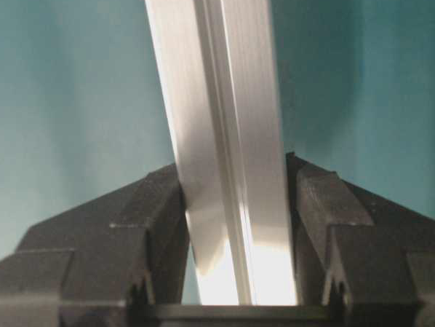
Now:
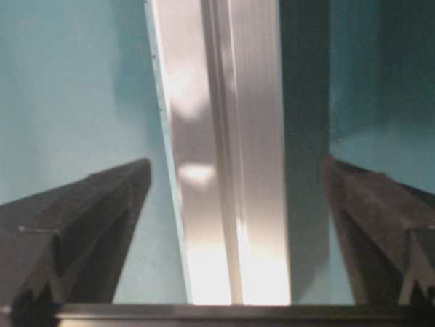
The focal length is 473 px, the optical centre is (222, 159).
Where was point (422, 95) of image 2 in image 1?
[344, 56]
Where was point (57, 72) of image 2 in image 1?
[91, 45]
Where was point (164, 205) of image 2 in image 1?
[167, 140]
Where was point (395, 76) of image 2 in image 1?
[324, 42]
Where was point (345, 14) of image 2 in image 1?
[287, 0]
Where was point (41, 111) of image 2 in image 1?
[79, 73]
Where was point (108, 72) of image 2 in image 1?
[126, 44]
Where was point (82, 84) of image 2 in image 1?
[109, 53]
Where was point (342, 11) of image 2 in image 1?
out of view
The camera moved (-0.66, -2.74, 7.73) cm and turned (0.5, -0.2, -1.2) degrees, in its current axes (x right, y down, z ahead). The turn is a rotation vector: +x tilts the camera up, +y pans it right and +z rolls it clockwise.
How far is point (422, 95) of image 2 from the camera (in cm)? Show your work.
In image 1: (344, 56)
Lens distortion: small
Corrected for the turn = (344, 56) rotated by (-0.5, 0.2, 1.2) degrees = (348, 63)
Shift in x = 348 - 422 = -74 px
Pixels from centre = 348 - 222 = 126 px
Depth = (focal length * move right - pixels from centre * move ahead) / shift = (473 * (-0.66) - 126 * 7.73) / (-74) = (-312.18 - 973.98) / (-74) = -1286.16 / (-74) = 17.4 cm
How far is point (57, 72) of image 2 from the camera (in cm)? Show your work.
In image 1: (91, 45)
Lens distortion: small
Corrected for the turn = (91, 45) rotated by (-0.5, 0.2, 1.2) degrees = (95, 47)
Shift in x = 95 - 57 = 38 px
Pixels from centre = 95 - 222 = -127 px
Depth = (focal length * move right - pixels from centre * move ahead) / shift = (473 * (-0.66) - (-127) * 7.73) / 38 = (-312.18 - (-981.71)) / 38 = 669.53 / 38 = 17.6 cm
